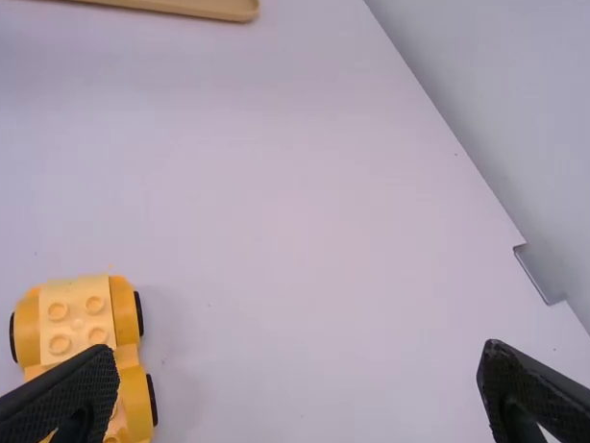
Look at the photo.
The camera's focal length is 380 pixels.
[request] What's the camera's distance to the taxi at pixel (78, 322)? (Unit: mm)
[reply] I'd estimate 181mm.
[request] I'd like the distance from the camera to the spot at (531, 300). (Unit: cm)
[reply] Maybe 35.8cm.
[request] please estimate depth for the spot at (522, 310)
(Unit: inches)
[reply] I'd estimate 13.6in.
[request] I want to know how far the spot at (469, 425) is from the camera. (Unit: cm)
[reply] The spot at (469, 425) sits about 26.5cm away.
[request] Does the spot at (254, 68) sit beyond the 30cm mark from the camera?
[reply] yes
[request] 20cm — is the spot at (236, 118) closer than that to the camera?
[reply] no
